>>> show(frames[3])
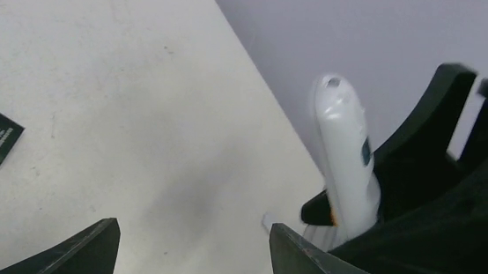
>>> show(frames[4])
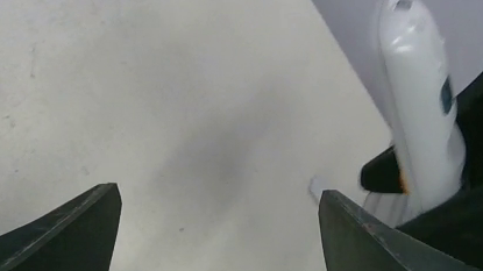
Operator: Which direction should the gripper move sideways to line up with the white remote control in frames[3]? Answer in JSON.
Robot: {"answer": "right"}
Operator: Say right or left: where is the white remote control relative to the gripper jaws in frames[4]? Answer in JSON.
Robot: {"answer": "right"}
